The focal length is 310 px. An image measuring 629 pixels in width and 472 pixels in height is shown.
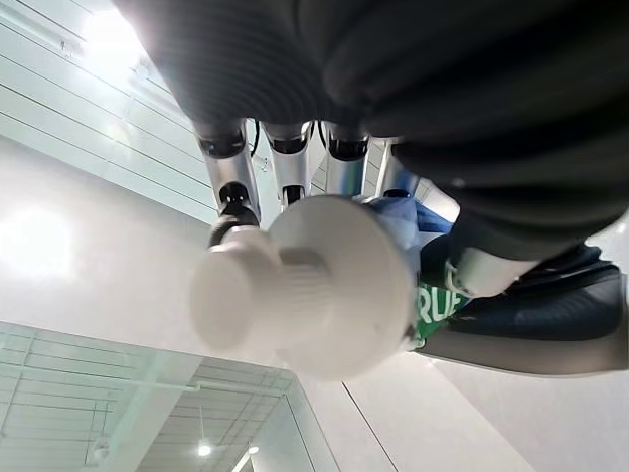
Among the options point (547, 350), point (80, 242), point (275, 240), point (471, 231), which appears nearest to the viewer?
point (471, 231)

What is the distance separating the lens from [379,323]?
96mm

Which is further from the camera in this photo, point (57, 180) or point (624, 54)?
point (57, 180)

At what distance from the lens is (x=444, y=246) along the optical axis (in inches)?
4.35

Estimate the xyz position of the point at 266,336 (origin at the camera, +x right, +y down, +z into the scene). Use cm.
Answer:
(-1.2, 2.5, 7.8)

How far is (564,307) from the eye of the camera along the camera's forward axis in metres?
0.167

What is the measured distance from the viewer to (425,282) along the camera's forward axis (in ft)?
0.406

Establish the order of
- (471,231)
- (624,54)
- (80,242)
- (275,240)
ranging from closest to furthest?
(624,54) → (471,231) → (275,240) → (80,242)

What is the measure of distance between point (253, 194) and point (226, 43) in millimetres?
85

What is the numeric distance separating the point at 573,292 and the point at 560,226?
13.6 cm

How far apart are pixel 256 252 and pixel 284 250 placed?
0.020 m

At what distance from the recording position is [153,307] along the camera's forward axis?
109.1 centimetres

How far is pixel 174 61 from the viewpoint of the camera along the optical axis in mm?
79

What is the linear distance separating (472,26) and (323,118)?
4.6cm

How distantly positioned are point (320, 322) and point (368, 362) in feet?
0.067

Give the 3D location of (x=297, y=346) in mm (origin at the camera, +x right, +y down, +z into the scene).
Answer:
(-5, 34, 94)

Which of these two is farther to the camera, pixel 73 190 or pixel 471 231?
pixel 73 190

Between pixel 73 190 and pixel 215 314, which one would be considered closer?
pixel 215 314

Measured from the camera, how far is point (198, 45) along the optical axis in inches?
2.80

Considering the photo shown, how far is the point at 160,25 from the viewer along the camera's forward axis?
2.73 inches

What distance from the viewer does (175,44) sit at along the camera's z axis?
0.073m

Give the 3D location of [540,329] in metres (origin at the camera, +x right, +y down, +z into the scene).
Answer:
(0.127, 0.053, 0.171)

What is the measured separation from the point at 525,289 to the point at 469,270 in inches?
4.88
